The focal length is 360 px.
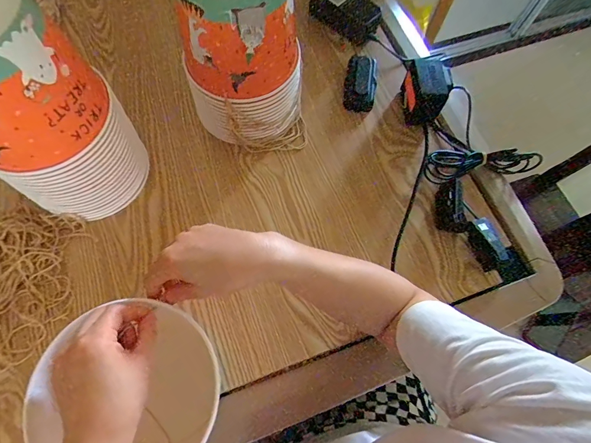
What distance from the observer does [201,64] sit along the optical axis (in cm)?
44.0

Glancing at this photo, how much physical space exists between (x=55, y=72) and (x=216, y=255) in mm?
233

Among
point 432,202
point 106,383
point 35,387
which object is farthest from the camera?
point 432,202

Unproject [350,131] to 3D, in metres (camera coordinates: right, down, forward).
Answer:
(0.091, -0.149, 0.592)

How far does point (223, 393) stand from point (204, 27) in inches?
16.75

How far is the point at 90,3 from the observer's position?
669 mm

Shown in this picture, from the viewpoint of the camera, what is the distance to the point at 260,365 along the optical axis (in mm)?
452

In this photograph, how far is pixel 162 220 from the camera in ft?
1.696

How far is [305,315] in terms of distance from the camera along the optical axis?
0.476 m

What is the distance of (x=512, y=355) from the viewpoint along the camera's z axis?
291mm

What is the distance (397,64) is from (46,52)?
1.764 ft

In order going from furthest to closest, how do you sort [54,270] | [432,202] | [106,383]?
[432,202] → [54,270] → [106,383]

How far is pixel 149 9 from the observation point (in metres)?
0.669

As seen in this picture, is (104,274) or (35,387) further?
(104,274)

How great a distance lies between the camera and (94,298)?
18.50 inches

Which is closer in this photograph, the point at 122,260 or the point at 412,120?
the point at 122,260

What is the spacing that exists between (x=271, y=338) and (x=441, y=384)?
218mm

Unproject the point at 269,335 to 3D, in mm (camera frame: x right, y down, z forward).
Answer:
(-34, 149, 466)

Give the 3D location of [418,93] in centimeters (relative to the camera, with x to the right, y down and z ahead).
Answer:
(19.5, -20.3, 56.7)

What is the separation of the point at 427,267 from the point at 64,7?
0.777 m

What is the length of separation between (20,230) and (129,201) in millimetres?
138

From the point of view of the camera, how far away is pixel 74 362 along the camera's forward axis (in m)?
0.268

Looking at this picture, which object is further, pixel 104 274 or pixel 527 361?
pixel 104 274
